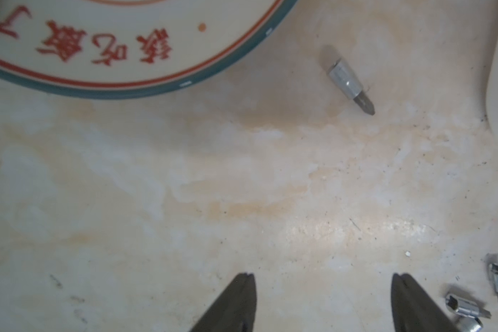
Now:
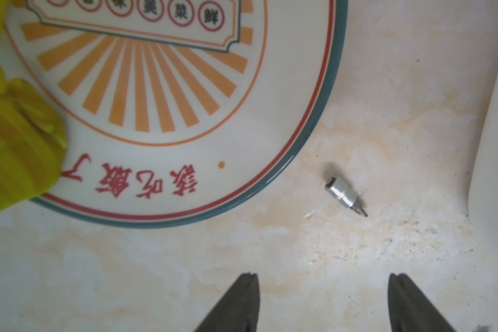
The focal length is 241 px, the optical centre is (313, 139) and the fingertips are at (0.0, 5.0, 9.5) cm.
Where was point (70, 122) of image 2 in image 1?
out of view
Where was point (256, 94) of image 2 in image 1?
out of view
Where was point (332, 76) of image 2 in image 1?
out of view
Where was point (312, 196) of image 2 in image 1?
[311, 90]
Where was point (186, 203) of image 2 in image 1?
[156, 71]
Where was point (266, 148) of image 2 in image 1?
[255, 2]
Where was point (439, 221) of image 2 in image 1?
[451, 126]
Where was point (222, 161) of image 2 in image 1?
[202, 23]
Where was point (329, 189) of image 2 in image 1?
[331, 74]
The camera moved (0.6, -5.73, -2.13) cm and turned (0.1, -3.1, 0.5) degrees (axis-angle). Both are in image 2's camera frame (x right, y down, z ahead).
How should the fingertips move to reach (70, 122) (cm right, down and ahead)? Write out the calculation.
Same point in image 1: out of view, so can't triangulate
Depth ≈ 12.5 cm
Right of the camera = (x − centre x) × depth ÷ focal length = (70 − 313) × 12.5 ÷ 241 = -12.6 cm
Down from the camera = (y − centre y) × depth ÷ focal length = (122 − 139) × 12.5 ÷ 241 = -0.9 cm
Offset = (right, down, depth) − fingertips = (-12.6, -0.9, 12.5) − (0.0, 5.0, 9.5) = (-12.6, -5.9, 3.0) cm
Between the fingers? no
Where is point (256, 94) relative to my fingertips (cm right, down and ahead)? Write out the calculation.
Same point in image 1: out of view, so can't triangulate
Depth ≈ 12.5 cm
Right of the camera = (x − centre x) × depth ÷ focal length = (256 − 313) × 12.5 ÷ 241 = -3.0 cm
Down from the camera = (y − centre y) × depth ÷ focal length = (94 − 139) × 12.5 ÷ 241 = -2.3 cm
Offset = (right, down, depth) − fingertips = (-3.0, -2.3, 12.5) − (0.0, 5.0, 9.5) = (-3.0, -7.3, 3.0) cm
Between the fingers? no
